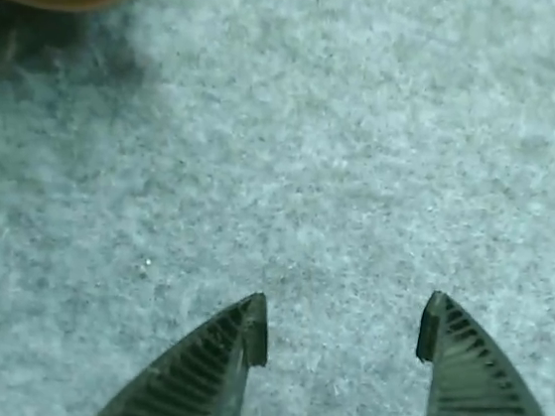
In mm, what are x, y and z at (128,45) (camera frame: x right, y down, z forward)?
(-44, -49, 138)

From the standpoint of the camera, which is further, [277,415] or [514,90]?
[514,90]

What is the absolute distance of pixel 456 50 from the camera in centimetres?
15.0

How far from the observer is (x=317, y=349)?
131 mm

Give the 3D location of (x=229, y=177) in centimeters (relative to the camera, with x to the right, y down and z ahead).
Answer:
(-1.4, -0.9, 13.6)

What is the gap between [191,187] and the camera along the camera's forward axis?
134mm

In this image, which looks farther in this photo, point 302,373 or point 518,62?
point 518,62

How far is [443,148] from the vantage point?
144 mm

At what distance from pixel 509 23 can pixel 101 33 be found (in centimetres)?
13.4

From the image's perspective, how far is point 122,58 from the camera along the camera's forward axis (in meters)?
0.138

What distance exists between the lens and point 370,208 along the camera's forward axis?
0.453 ft

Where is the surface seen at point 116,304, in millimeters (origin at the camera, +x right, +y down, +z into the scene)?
(-45, 27, 128)

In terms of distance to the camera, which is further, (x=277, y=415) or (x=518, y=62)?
(x=518, y=62)

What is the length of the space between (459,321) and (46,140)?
12.1cm

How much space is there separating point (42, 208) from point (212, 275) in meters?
0.051

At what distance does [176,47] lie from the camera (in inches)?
5.50

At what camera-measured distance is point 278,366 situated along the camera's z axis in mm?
129

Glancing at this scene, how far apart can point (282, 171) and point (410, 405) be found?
80mm

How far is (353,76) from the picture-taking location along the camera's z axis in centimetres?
14.4

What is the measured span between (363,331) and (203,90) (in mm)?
88
